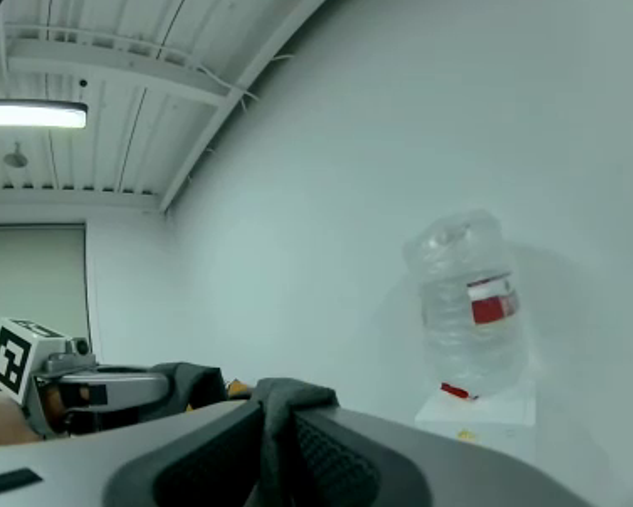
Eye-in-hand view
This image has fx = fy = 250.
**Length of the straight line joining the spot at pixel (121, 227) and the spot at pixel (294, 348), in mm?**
2660

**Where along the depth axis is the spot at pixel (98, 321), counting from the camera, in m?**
2.05

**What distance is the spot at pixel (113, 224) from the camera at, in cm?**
246

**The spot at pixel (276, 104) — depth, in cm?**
157

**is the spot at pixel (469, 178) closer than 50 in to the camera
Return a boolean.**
True

